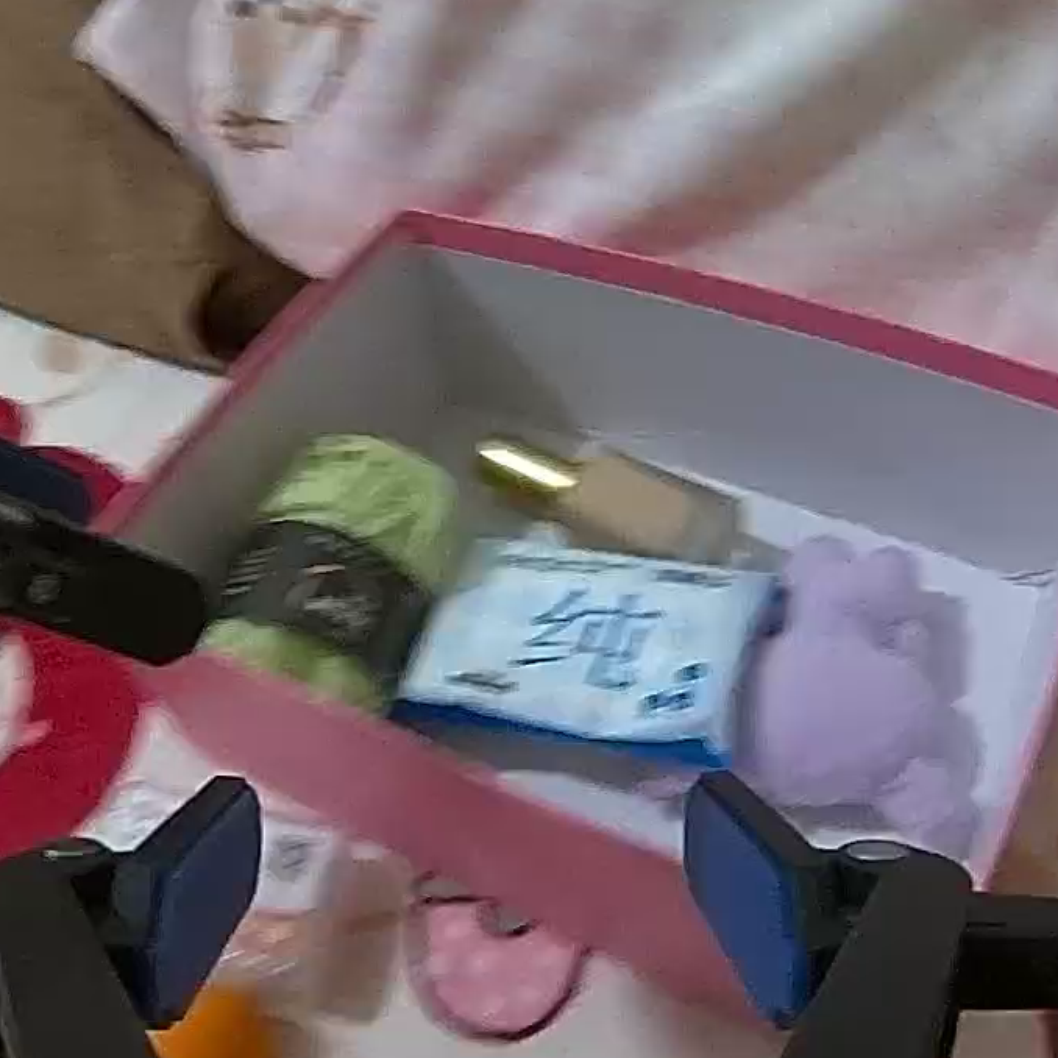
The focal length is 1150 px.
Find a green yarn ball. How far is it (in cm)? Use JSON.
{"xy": [342, 551], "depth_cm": 37.3}
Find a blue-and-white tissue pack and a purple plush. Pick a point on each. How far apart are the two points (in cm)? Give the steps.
Blue-and-white tissue pack: pixel (576, 645), depth ≈ 37.0 cm
Purple plush: pixel (857, 676), depth ≈ 34.8 cm
Offset in the image plane ≈ 8.8 cm
Depth offset = 37.0 − 34.8 = 2.2 cm
Total distance = √(offset in the image plane² + depth offset²) = √(8.8² + 2.2²) = 9.1 cm
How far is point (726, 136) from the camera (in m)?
0.360
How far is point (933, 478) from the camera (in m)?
0.376
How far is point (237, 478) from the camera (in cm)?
38.4
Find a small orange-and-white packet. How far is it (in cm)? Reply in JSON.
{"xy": [233, 1019], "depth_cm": 31.1}
